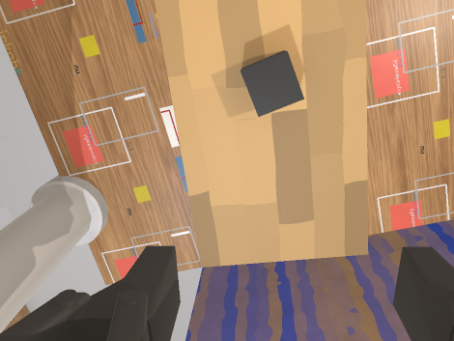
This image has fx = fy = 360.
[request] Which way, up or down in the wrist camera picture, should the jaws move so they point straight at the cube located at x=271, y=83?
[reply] up
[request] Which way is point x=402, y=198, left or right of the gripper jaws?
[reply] right
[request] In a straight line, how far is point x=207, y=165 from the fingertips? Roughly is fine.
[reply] 32 cm
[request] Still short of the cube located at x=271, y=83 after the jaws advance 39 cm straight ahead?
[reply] no
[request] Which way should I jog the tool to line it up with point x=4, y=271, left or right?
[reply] left
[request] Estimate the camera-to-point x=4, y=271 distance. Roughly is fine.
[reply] 29 cm
